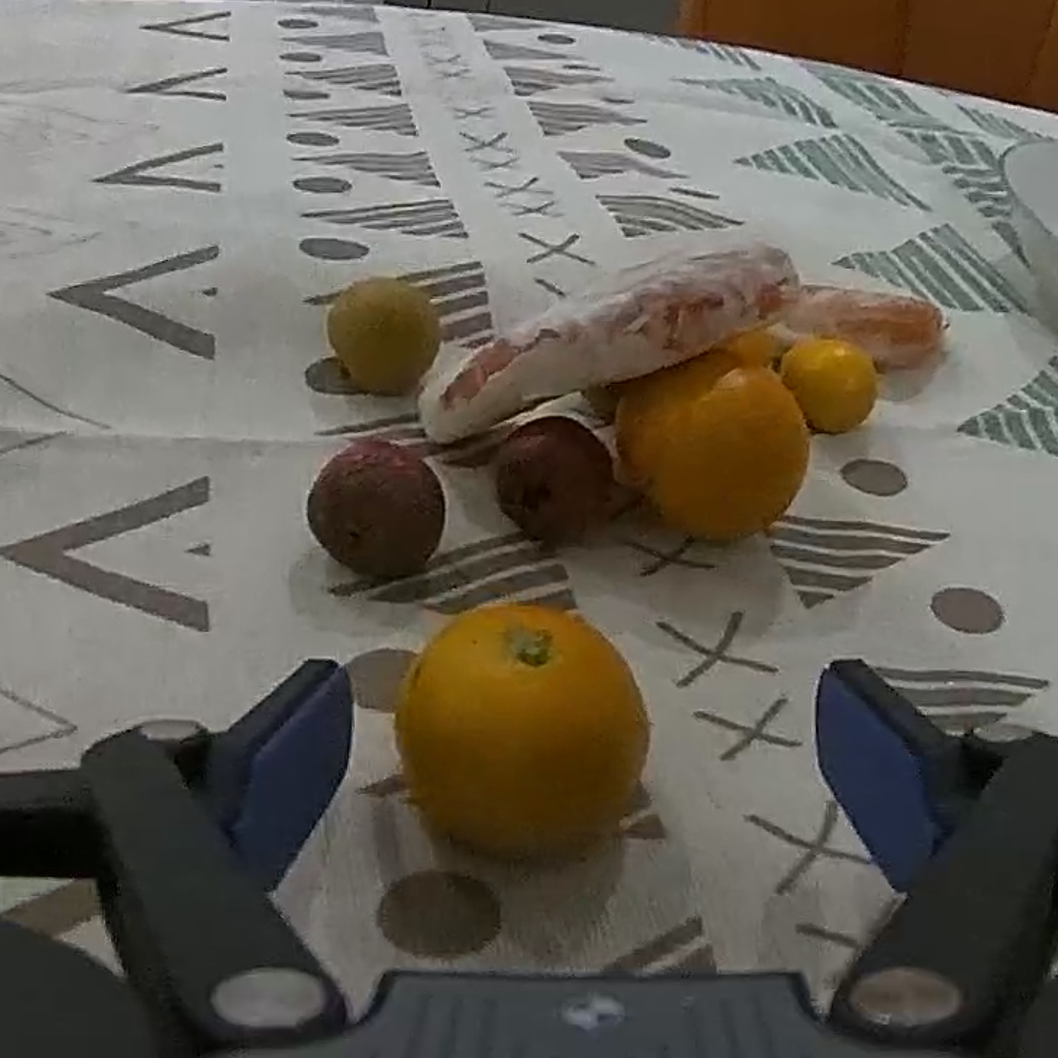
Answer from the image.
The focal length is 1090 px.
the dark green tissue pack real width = not in this picture
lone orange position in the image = [521, 727]
